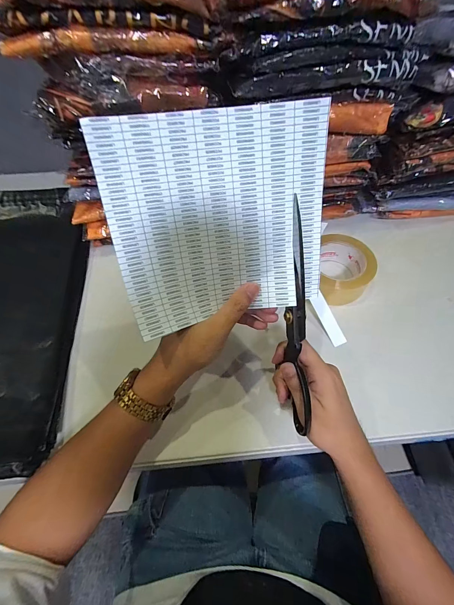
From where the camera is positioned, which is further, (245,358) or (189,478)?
(189,478)

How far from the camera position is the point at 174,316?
259mm

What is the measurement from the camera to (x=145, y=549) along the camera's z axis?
0.431 m

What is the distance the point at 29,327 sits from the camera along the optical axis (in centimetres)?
41.7

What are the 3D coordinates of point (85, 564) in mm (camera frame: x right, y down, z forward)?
(-432, 800, 851)

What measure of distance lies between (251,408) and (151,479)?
0.959 ft

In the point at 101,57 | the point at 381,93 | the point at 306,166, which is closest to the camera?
the point at 306,166

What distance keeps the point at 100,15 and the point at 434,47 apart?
0.393 m

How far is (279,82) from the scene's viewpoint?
0.334m

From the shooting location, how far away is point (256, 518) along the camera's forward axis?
49.2 centimetres

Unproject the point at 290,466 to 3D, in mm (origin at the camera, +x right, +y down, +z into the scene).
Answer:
(119, 305, 519)

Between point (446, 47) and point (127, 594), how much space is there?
85.9 cm

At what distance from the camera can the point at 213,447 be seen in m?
0.358

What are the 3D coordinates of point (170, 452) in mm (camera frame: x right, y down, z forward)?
(-71, 190, 352)

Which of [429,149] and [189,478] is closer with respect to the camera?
[429,149]

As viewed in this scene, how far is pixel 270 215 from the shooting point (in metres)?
0.260

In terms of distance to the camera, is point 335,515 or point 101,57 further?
point 335,515

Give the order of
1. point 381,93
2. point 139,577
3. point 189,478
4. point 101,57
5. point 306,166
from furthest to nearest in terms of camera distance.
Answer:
point 189,478 > point 139,577 > point 381,93 > point 101,57 > point 306,166

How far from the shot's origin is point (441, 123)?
1.273 ft

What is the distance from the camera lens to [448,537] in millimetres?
870

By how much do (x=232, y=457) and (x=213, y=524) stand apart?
0.174m

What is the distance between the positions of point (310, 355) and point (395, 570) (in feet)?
0.765

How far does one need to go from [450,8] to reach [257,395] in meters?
0.615
